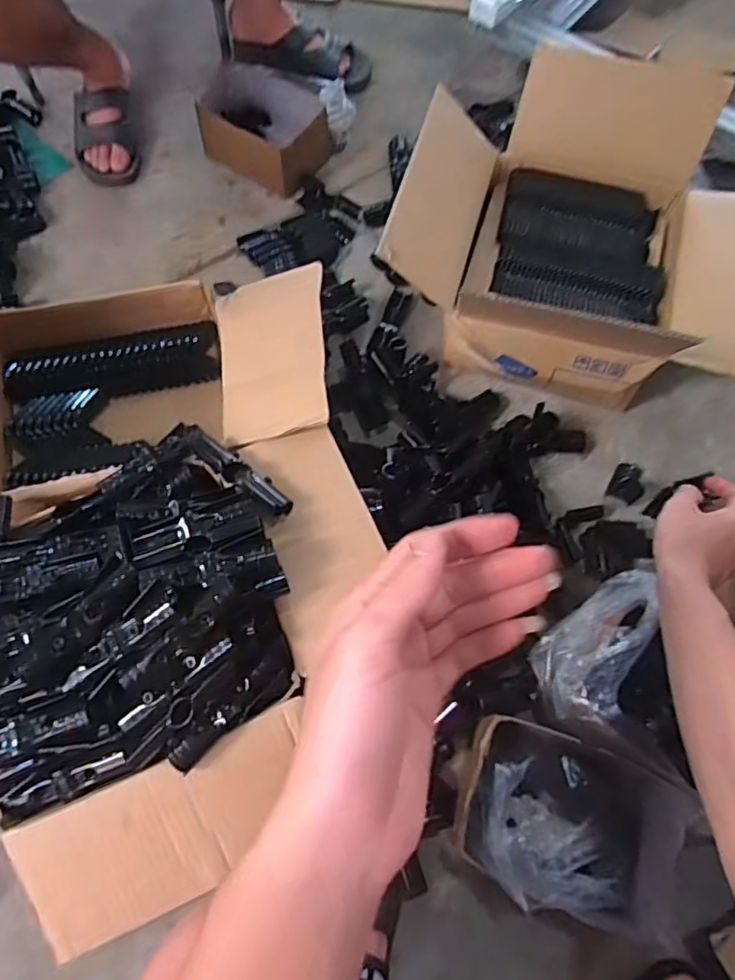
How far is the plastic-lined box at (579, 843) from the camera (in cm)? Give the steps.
Opposite edges: (468, 762), (702, 820)
Actual size ≈ 25.5 cm
Apparent size = √((702 - 468)² + (820 - 762)²) = 241 px
Focal length ≈ 610 px
Distance = focal length · actual size / apparent size = 610 · 25.5 / 241 = 64.5 cm
